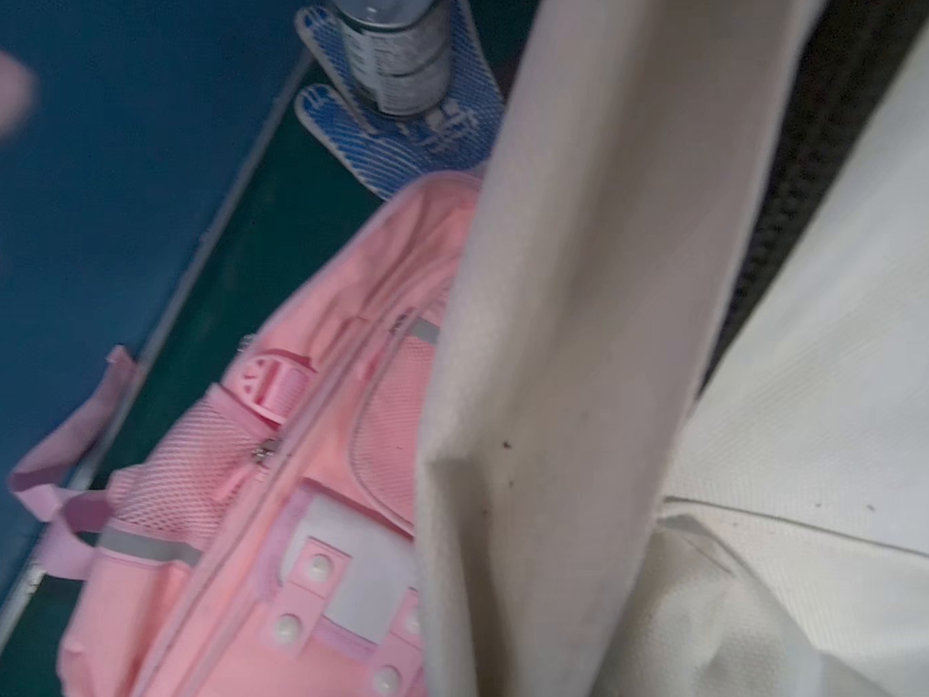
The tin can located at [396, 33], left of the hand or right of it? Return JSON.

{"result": "left"}

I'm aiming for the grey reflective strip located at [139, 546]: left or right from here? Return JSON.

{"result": "left"}

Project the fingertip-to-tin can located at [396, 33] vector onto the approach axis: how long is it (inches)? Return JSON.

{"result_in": 10.5}

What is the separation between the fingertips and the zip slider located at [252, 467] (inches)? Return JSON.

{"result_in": 7.7}

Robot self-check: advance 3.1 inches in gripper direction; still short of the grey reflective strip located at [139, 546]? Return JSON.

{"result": true}

